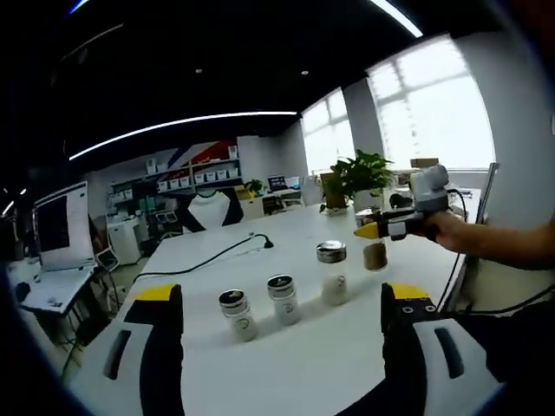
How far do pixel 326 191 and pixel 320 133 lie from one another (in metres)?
2.976

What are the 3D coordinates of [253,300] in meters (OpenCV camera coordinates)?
(-0.065, 0.211, 0.365)

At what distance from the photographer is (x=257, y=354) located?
0.210 metres

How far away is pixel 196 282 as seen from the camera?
456mm

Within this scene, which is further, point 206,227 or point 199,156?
point 199,156

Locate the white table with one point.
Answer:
[286,364]

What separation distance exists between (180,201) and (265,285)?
104.8cm

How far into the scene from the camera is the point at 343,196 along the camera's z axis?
1181mm

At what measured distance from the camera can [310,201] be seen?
1.942 metres

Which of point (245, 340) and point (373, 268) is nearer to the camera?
point (245, 340)

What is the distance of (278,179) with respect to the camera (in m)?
3.621

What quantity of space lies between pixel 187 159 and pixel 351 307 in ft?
18.222

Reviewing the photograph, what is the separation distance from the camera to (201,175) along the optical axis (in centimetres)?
474.3

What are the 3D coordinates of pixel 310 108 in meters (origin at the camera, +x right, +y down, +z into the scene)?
(0.662, -2.307, 3.844)

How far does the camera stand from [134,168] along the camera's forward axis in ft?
13.315

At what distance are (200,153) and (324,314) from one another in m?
5.509

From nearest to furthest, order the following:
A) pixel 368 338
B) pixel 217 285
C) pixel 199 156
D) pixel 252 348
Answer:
pixel 368 338 < pixel 252 348 < pixel 217 285 < pixel 199 156

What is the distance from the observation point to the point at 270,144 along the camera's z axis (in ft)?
18.226
